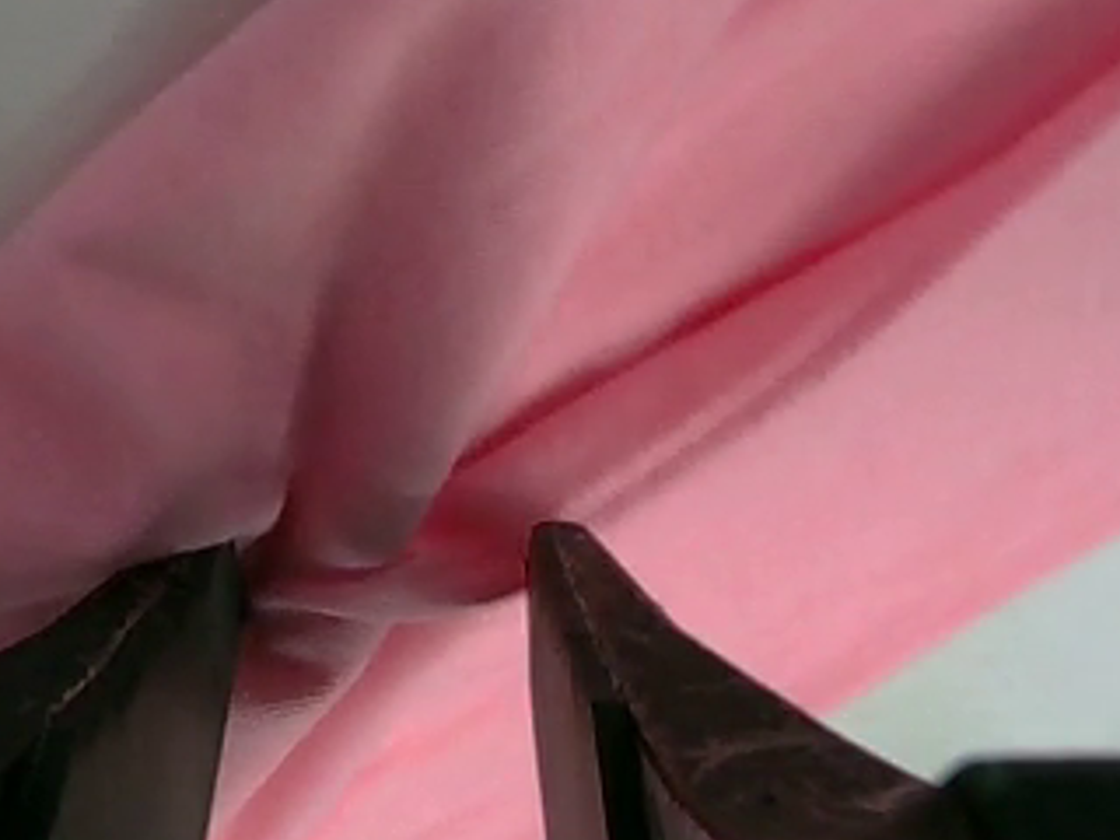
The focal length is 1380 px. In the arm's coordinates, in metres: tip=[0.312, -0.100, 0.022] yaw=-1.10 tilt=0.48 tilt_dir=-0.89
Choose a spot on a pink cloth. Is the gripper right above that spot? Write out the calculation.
Pink cloth: pixel (995, 57)
Where the gripper would land: (359, 529)
Gap right in the picture ≈ 0.082 m
Gap up in the picture ≈ 0.035 m
Picture right, in the arm's axes = (cos(yaw), sin(yaw)) = (cos(-1.10), sin(-1.10)) = (0.454, -0.891)
Picture up, in the arm's axes = (-sin(yaw), cos(yaw)) = (0.891, 0.454)
Move = gap right · picture right + gap up · picture up = 0.082 · (0.454, -0.891) + 0.035 · (0.891, 0.454) = (0.068, -0.057) m
Goal = tip + move = (0.312, -0.100) + (0.068, -0.057) = (0.380, -0.157) m
Length of the move = √(0.068² + (-0.057)²) = 0.089 m
Lined up (within 0.02 m)? 0.089 ≥ 0.02, so no
